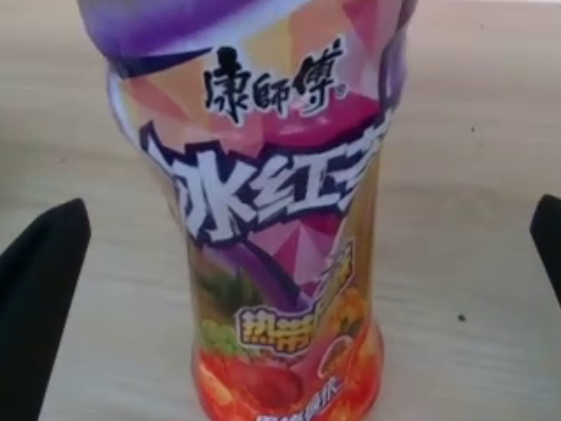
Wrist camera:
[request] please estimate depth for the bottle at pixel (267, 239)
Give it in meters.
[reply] 0.116 meters
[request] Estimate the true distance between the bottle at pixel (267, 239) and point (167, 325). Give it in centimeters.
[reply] 12.7 centimeters
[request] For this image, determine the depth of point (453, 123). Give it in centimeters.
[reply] 30.6 centimeters
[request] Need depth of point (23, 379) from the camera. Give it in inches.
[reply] 3.5 inches
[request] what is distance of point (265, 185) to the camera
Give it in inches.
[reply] 4.1 inches
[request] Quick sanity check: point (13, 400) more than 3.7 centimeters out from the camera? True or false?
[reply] True
